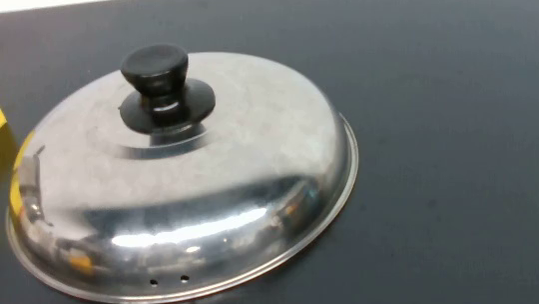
How wide do my fingers need to spread to hold the black knob at x=156, y=68 in mm? Answer: 32 mm.
Compute the depth of the lid at x=167, y=189 in camera coordinates. In mm, please. Answer: 289 mm.
Give an estimate of the distance between the lid at x=167, y=189 and the black knob at x=156, y=68. In mm, please. Answer: 64 mm.
